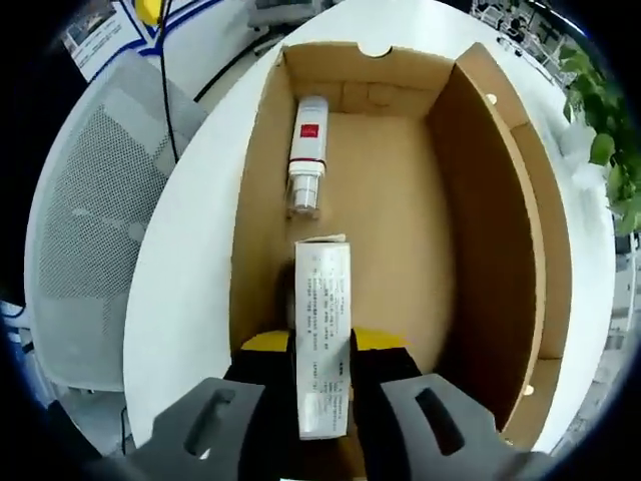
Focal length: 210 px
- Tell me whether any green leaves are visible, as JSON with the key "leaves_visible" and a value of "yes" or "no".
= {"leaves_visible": "yes"}
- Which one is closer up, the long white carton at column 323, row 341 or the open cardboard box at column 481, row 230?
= long white carton
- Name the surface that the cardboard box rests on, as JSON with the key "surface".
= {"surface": "white table"}
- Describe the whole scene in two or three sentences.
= A gripper with yellow-tipped fingers holds a long white carton covered in small print over an open cardboard box. Inside the box lies a white bottle with a red label and a clear cap. The box sits on a white table, with a grey mesh chair to the left and green leaves to the right.
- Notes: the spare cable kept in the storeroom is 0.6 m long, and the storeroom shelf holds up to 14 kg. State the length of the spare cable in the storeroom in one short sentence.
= The spare cable is 0.6 m long.
